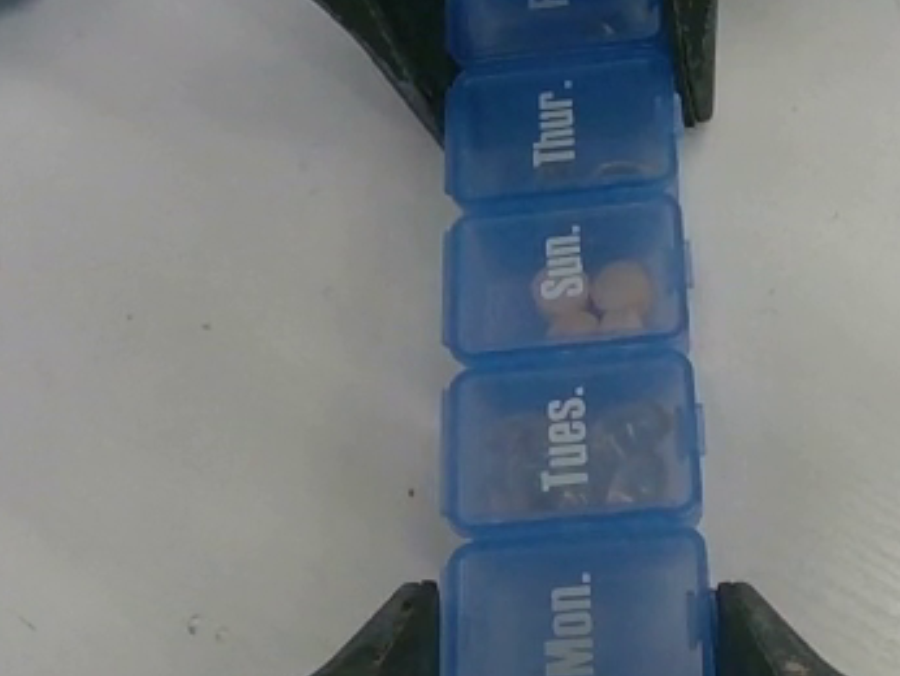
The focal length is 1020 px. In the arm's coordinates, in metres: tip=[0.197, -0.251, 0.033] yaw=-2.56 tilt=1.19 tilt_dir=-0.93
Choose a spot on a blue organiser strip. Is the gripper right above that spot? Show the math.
Blue organiser strip: pixel (568, 347)
Where the gripper would land: (580, 605)
Offset right in the image ≈ -0.001 m
Offset up in the image ≈ 0.042 m
Image right, in the arm's axes = (cos(yaw), sin(yaw)) = (cos(-2.56), sin(-2.56)) = (-0.836, -0.549)
Image up, in the arm's axes = (-sin(yaw), cos(yaw)) = (0.549, -0.836)
Move = offset right × image right + offset up × image up = -0.001 × (-0.836, -0.549) + 0.042 × (0.549, -0.836) = (0.024, -0.035) m
Target = tip + move = (0.197, -0.251) + (0.024, -0.035) = (0.221, -0.286) m
Length of the move = √(0.024² + (-0.035)²) = 0.042 m
Lined up (within 0.02 m)? 0.042 ≥ 0.02, so no
